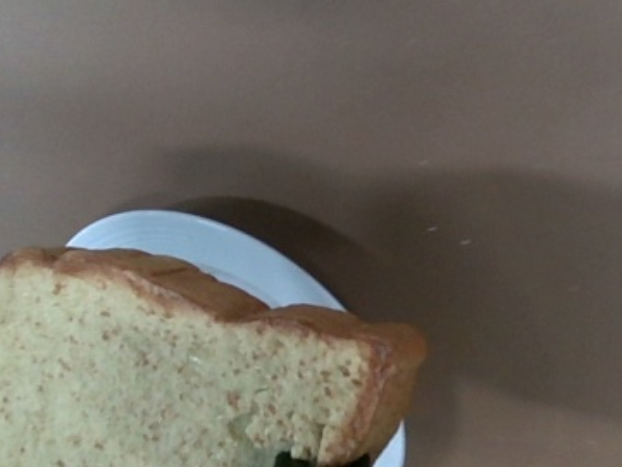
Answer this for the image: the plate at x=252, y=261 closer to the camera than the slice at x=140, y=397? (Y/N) N
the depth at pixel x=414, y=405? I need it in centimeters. 35 cm
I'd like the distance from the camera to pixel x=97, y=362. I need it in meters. 0.18 m
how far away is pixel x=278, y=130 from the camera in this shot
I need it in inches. 12 in
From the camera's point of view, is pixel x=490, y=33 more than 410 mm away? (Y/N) N
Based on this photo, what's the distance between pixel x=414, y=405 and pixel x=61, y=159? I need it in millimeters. 230 mm
